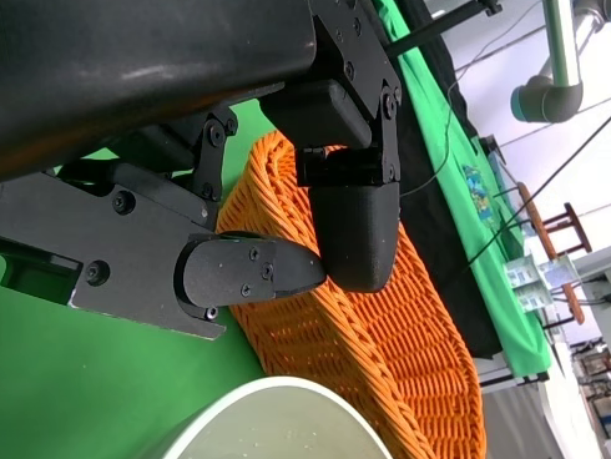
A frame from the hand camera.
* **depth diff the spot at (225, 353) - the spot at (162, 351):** 0.04 metres
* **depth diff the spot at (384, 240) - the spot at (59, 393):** -0.06 metres
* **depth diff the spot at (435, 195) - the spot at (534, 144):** -0.84 metres
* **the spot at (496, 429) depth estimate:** 3.09 metres
